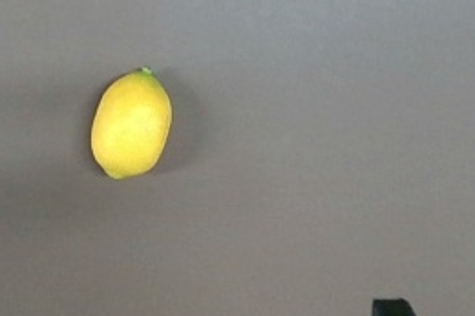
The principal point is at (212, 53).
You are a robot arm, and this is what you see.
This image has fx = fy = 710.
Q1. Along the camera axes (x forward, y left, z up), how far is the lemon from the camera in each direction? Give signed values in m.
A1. (0.560, 0.063, -0.049)

